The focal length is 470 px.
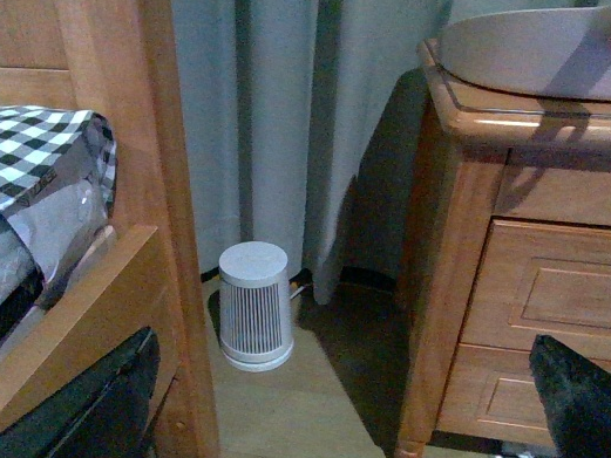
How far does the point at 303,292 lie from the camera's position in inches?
38.67

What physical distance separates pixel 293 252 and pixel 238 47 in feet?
1.212

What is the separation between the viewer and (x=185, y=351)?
1.567ft

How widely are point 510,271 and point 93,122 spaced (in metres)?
0.370

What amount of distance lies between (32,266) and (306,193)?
63.0cm

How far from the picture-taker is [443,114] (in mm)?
395

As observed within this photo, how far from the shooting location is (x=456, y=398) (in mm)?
529

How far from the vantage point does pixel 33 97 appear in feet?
1.225

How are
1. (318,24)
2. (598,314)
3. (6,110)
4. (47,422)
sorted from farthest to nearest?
1. (318,24)
2. (598,314)
3. (6,110)
4. (47,422)

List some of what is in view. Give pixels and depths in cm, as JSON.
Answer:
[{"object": "small white slatted canister", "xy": [253, 319], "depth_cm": 76.8}, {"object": "wooden post", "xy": [168, 196], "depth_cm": 39.9}, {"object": "nightstand", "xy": [536, 267], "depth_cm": 42.2}]

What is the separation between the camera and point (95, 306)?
302mm

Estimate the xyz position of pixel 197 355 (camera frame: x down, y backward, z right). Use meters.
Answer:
(0.140, -0.508, -0.119)

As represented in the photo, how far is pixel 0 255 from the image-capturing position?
0.834 ft

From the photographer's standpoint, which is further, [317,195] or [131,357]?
[317,195]

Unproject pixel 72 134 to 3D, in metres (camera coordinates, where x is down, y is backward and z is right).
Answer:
(-0.064, -0.314, -0.157)

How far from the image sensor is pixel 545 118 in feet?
1.182

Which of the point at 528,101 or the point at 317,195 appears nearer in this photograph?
the point at 528,101
